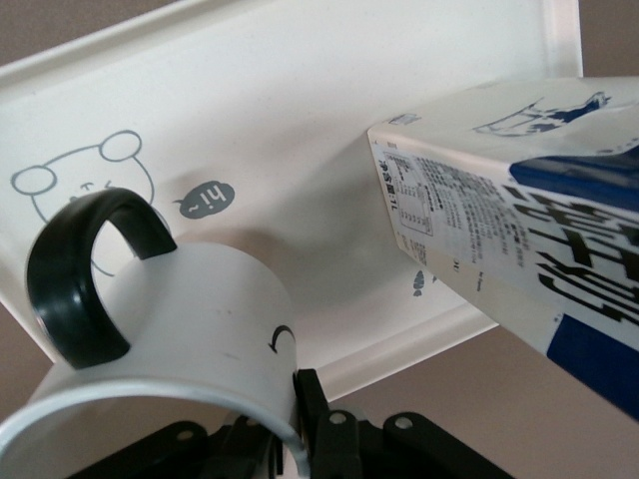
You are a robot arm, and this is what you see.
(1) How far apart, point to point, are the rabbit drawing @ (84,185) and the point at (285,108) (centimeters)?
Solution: 10 centimeters
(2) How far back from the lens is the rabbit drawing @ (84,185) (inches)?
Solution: 7 inches
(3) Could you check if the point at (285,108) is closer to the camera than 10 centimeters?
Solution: no
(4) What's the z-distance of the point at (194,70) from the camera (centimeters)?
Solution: 17 centimeters
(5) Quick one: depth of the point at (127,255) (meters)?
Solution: 0.19 meters
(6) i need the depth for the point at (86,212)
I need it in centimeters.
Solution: 11 centimeters
